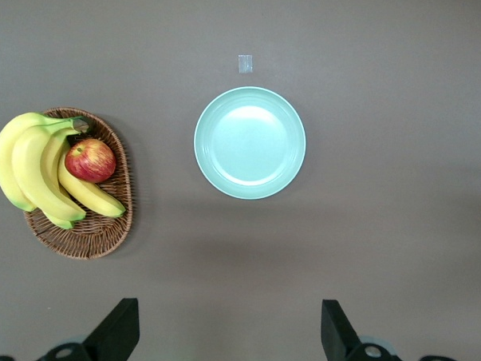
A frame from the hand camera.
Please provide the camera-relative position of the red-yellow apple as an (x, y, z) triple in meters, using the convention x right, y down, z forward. (-0.262, -0.044, 0.505)
